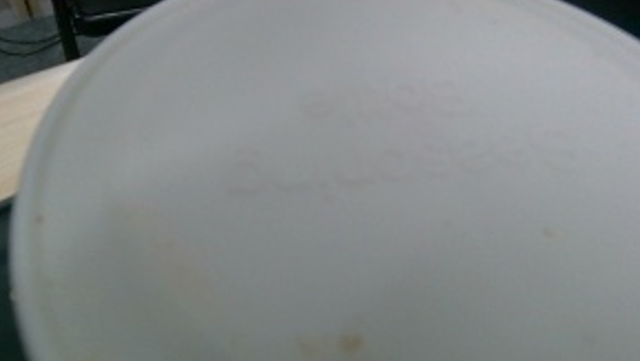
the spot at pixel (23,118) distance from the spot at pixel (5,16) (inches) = 50.6
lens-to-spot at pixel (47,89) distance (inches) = 14.2
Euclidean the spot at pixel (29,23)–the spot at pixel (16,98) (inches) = 49.9
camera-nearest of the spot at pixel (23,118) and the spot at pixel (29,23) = spot at pixel (23,118)
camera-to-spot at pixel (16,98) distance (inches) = 13.8
